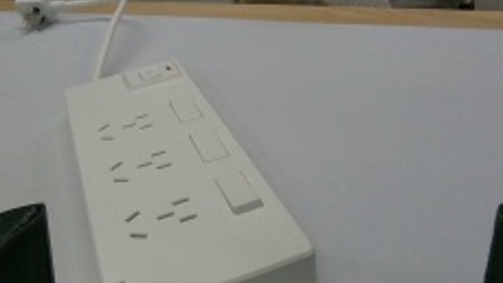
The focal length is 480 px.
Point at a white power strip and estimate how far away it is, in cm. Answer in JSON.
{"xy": [203, 246], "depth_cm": 20.1}
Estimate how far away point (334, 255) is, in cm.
21.9
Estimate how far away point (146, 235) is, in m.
0.210
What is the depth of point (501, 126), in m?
0.276
